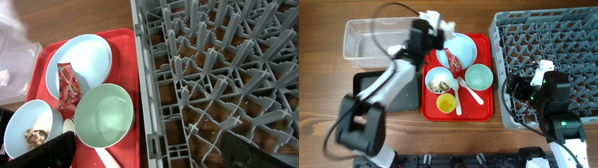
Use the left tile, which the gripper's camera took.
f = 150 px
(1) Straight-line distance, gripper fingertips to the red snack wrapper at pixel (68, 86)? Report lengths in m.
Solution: 0.309
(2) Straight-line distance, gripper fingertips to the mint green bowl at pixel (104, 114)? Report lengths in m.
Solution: 0.250
